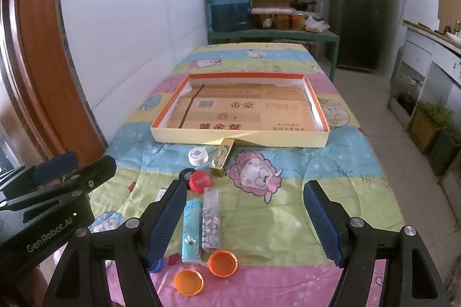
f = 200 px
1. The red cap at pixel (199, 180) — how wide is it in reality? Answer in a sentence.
The width across the red cap at pixel (199, 180) works out to 30 millimeters.
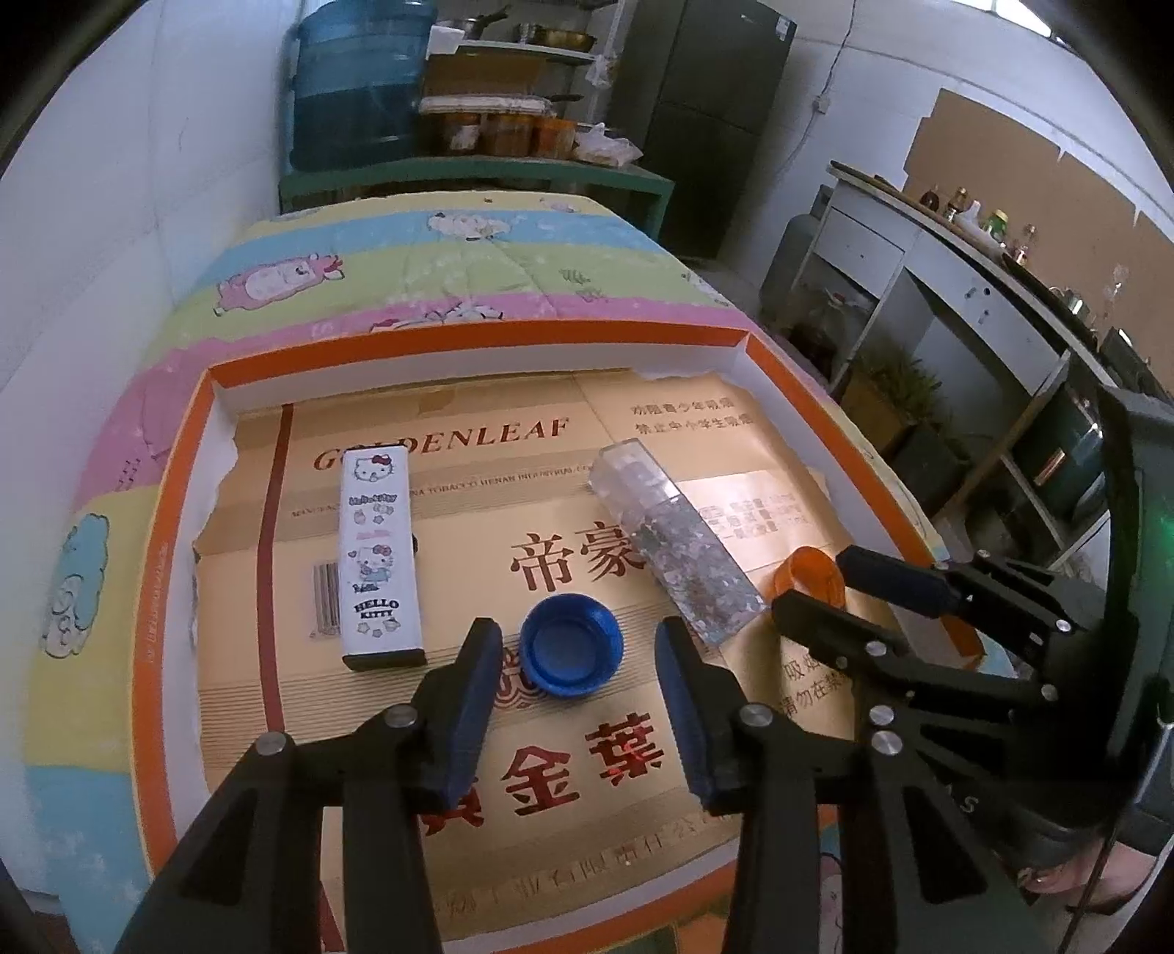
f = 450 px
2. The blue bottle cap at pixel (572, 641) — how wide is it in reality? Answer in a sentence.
The width across the blue bottle cap at pixel (572, 641) works out to 30 millimeters.
